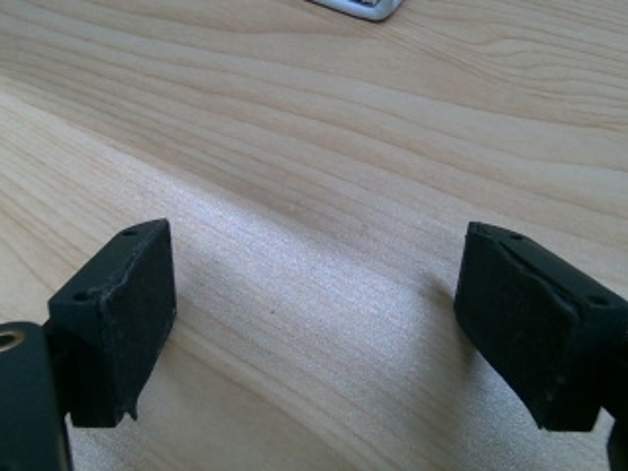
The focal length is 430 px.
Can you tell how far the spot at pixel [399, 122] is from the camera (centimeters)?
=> 13.5 centimeters
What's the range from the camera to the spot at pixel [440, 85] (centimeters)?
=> 14.4 centimeters
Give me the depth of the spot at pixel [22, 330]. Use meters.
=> 0.058 meters
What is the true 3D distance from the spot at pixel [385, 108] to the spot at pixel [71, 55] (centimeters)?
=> 10.9 centimeters
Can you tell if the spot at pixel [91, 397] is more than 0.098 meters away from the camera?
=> no
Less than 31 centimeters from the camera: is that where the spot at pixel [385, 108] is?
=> yes
